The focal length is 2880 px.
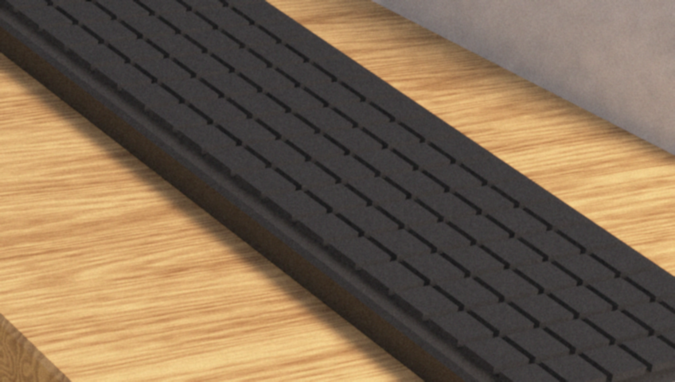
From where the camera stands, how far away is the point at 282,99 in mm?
1134

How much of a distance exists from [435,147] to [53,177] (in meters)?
0.15

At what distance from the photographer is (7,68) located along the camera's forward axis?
1154 mm

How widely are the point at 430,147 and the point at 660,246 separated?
97 mm

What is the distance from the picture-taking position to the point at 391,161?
1.10 metres

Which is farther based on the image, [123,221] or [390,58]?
[390,58]

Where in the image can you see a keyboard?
(355, 190)

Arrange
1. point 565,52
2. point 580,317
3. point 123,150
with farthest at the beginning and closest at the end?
point 565,52
point 123,150
point 580,317

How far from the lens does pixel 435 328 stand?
0.99m

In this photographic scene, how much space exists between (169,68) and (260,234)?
0.12 metres

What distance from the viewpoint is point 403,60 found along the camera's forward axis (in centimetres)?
123.8

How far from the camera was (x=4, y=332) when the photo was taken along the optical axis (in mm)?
967

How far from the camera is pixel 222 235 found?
1.05 m

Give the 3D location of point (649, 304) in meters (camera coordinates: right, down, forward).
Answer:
(0.111, 0.041, 1.030)

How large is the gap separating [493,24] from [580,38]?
47 millimetres

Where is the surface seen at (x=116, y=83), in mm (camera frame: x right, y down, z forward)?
(-86, -42, 1118)

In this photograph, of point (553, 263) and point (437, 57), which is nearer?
point (553, 263)

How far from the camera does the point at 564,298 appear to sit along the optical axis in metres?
1.02
